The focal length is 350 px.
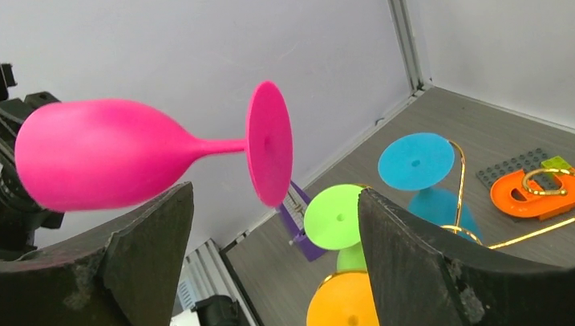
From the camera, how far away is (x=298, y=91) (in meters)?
0.844

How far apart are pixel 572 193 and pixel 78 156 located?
71.3cm

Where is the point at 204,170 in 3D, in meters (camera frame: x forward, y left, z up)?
(0.818, 0.196, -0.018)

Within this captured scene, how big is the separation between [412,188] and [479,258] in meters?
0.277

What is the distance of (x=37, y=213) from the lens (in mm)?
350

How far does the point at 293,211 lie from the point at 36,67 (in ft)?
1.720

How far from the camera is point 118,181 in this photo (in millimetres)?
212

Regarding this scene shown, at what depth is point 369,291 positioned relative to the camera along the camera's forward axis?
0.935ft

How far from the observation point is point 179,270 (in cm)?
13.2

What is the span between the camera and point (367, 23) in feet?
2.798

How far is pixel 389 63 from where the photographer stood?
3.090 feet

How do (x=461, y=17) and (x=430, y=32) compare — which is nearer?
(x=461, y=17)

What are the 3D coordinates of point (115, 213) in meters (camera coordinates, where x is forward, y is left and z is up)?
(0.747, 0.377, -0.109)

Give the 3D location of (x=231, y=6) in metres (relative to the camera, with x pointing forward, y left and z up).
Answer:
(0.683, 0.113, 0.314)

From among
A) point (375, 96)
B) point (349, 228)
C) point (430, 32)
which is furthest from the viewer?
point (375, 96)

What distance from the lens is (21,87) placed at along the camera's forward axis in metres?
0.577

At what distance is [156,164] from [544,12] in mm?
710

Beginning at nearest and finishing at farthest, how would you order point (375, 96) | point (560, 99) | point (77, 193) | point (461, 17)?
point (77, 193) → point (560, 99) → point (461, 17) → point (375, 96)

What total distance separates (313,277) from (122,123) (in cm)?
58.2

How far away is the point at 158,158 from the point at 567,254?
0.636 m

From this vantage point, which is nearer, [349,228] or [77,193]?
[77,193]

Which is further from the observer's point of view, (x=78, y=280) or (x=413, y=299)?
(x=413, y=299)

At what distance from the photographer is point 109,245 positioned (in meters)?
0.081
